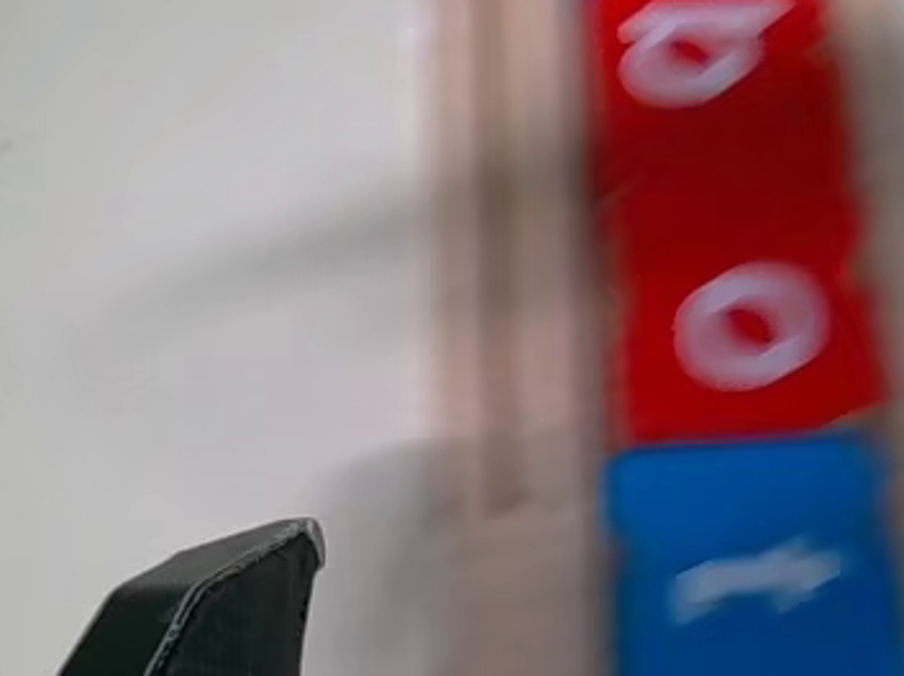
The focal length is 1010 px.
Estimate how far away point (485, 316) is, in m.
0.138
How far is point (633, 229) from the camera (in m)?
0.123
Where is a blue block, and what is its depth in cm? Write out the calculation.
Pixel: (761, 613)
Edge pixels: (618, 598), (896, 576)
Size in pixels = sqrt((896 - 618)^2 + (598 - 576)^2) = 279 px
Physical size ≈ 3.0 cm
Depth = focal length * physical size / size in pixels = 1010 * 3.0 / 279 = 10.9 cm
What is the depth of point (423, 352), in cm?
13.9
